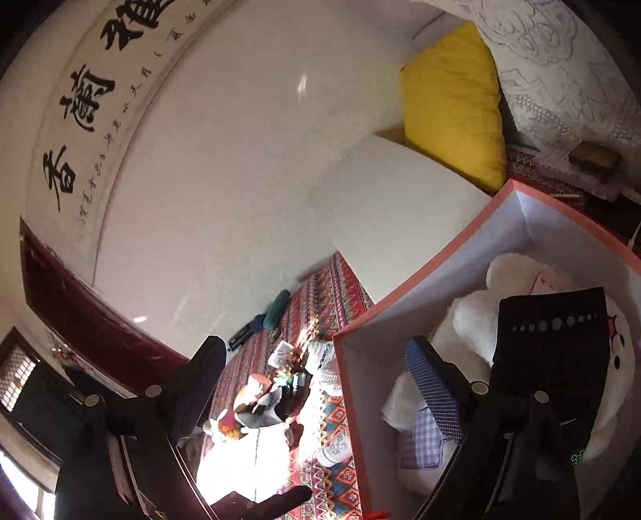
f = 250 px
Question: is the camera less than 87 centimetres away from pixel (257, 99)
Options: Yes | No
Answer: Yes

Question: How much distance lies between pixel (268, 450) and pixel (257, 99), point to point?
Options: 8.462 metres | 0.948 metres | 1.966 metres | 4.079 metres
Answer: 0.948 metres

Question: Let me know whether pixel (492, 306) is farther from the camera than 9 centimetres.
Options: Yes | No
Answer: Yes

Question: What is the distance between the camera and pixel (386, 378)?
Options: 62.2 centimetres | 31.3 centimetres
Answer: 31.3 centimetres

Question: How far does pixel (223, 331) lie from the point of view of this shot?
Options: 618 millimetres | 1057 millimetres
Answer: 1057 millimetres

